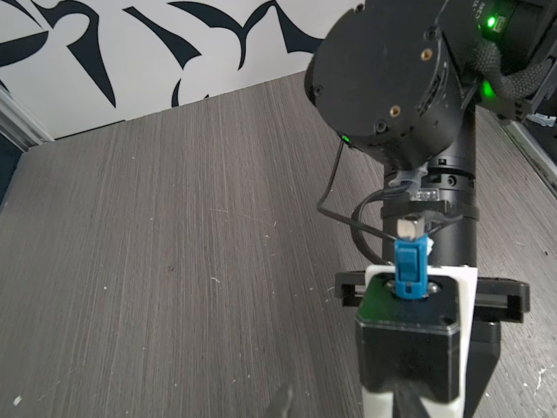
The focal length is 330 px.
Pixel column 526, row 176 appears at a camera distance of 34.4 centimeters.
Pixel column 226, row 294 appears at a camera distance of 37.0 centimeters.
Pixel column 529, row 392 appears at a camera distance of 23.7 centimeters.
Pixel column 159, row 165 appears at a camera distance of 53.0 centimeters.
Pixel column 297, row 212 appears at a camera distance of 40.4 centimeters.
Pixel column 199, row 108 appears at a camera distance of 58.9 centimeters.
